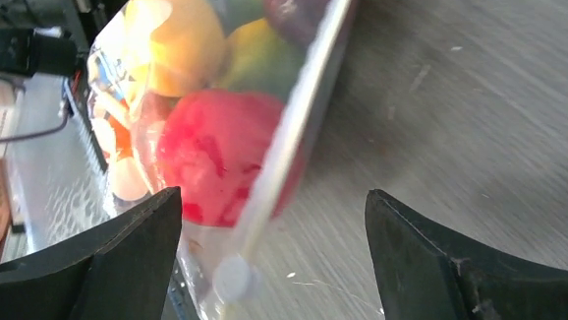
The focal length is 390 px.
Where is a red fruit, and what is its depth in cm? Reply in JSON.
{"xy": [216, 137], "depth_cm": 17.8}
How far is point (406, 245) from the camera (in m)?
0.104
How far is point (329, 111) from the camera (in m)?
0.273
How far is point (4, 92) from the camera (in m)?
0.907
